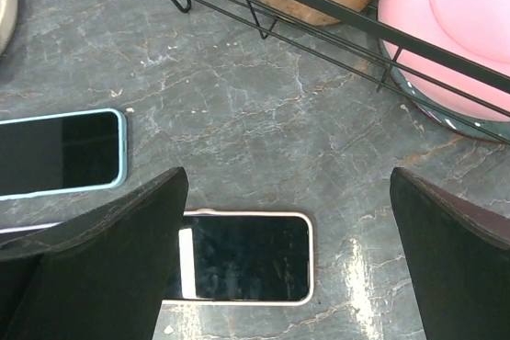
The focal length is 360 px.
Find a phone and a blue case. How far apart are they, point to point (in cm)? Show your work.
Phone: at (70, 153), depth ~ 33.4 cm
Blue case: at (121, 117), depth ~ 33.9 cm
Difference in the image plane ~ 5.7 cm
Depth difference = 33.9 - 33.4 = 0.5 cm
Total distance = sqrt(difference in the image plane**2 + depth difference**2) = sqrt(5.7**2 + 0.5**2) = 5.7 cm
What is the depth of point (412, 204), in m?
0.12
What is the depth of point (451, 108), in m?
0.29
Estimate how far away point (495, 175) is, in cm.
32.3
